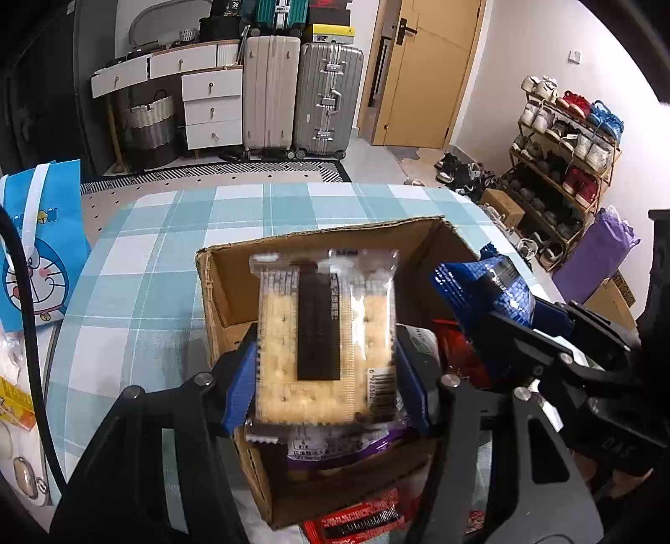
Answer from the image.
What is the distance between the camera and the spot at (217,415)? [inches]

~2.4 in

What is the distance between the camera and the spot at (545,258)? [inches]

~52.7 in

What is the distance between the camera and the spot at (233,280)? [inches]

~8.6 in

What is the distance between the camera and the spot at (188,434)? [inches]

~1.9 in

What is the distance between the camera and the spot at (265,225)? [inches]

~16.0 in

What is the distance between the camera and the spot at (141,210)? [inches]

~16.0 in

